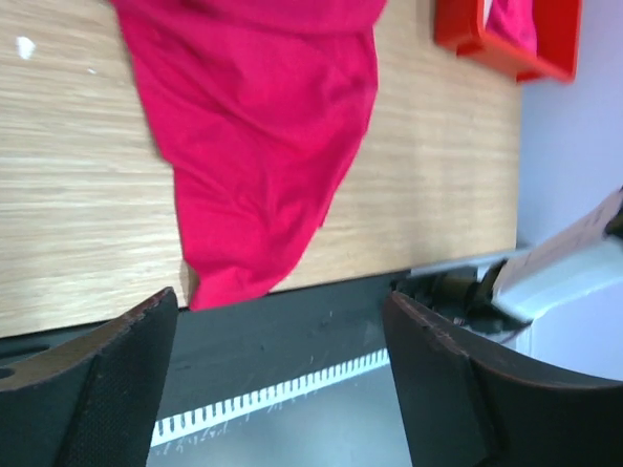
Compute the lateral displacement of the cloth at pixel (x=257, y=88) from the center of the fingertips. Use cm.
From here, 3.0cm to the left.

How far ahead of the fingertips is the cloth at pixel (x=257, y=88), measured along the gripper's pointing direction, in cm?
About 31.4cm, forward only.

